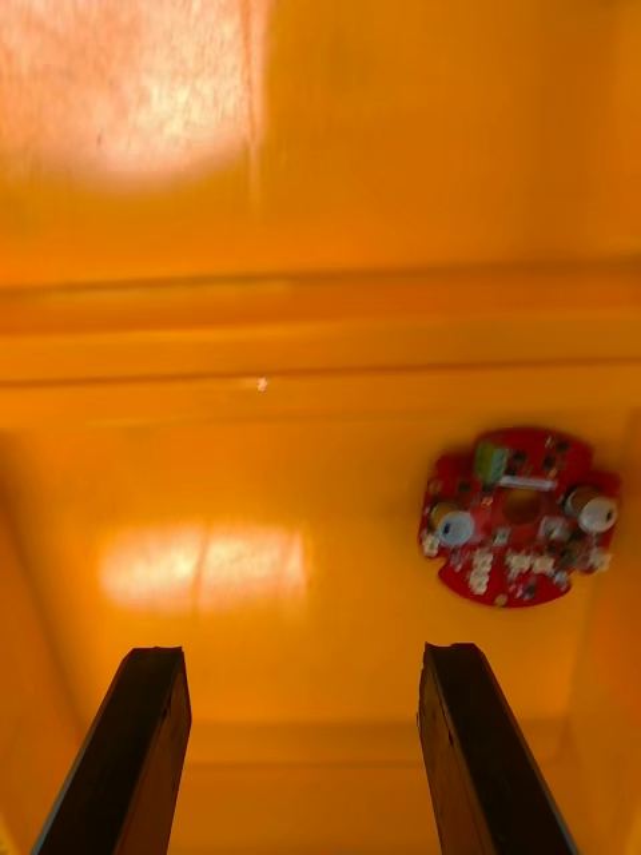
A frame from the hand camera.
Question: The round red circuit board — how wide is it in reality, in millimetres?
Answer: 92

Question: How much distance separates the camera from the round red circuit board, in millimetres?
Answer: 249

